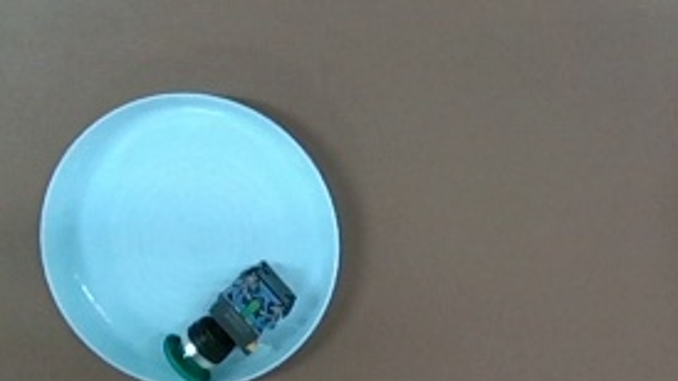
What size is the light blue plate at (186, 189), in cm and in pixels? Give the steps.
True size ~ 18.5 cm
Edges: (82, 134), (296, 348)
Size in pixels = sqrt((296 - 82)**2 + (348 - 134)**2) = 303 px
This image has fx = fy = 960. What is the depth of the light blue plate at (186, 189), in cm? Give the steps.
Depth = focal length * true size / size in pixels = 960 * 18.5 / 303 = 58.6 cm
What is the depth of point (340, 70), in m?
0.59
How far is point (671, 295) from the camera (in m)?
0.59
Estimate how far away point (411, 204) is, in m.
0.59
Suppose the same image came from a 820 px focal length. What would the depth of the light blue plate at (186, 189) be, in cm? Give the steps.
Depth = focal length * true size / size in pixels = 820 * 18.5 / 303 = 50.1 cm
